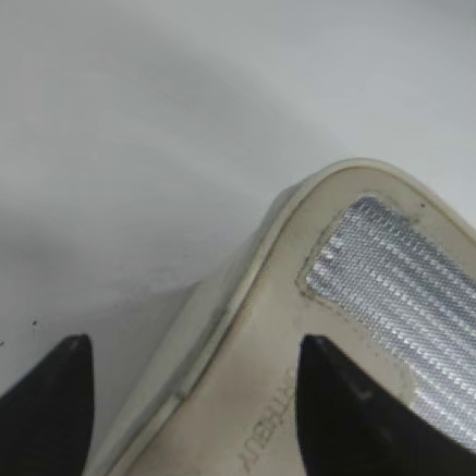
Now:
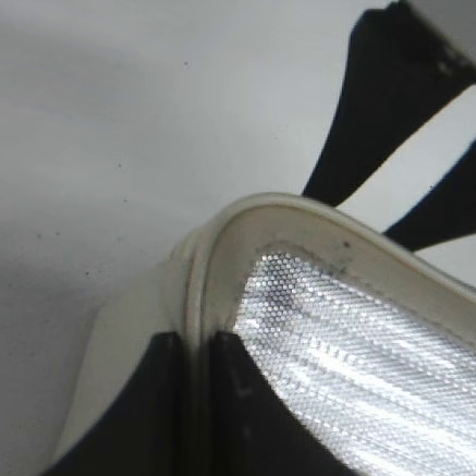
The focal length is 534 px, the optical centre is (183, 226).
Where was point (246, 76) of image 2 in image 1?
[337, 117]
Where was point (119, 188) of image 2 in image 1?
[216, 184]
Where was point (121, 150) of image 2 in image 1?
[223, 155]
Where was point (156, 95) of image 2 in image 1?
[259, 118]
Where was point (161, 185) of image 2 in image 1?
[250, 189]
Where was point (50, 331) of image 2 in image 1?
[143, 282]
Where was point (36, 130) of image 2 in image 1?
[161, 127]
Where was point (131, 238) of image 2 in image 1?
[218, 225]
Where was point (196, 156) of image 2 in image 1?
[283, 172]
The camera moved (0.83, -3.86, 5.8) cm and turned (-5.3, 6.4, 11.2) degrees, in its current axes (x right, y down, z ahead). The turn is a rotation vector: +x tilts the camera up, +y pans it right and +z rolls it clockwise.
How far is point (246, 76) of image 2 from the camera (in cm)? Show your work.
In image 1: (337, 117)
Lens distortion: small
With the camera's turn undone = (337, 117) rotated by (5.3, -6.4, -11.2) degrees = (249, 45)
Disparity in y = 45 - 76 = -31 px
Pixels from centre = 45 - 226 = -181 px
Depth = (focal length * move down - pixels from centre * move ahead) / disparity = (534 * (-3.86) - (-181) * 5.8) / (-31) = (-2061.24 - (-1049.8)) / (-31) = -1011.44 / (-31) = 32.6 cm
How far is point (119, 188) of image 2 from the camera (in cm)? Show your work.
In image 1: (216, 184)
Lens distortion: small
With the camera's turn undone = (216, 184) rotated by (5.3, -6.4, -11.2) degrees = (143, 134)
Disparity in y = 134 - 188 = -54 px
Pixels from centre = 134 - 226 = -92 px
Depth = (focal length * move down - pixels from centre * move ahead) / disparity = (534 * (-3.86) - (-92) * 5.8) / (-54) = (-2061.24 - (-533.6)) / (-54) = -1527.64 / (-54) = 28.3 cm
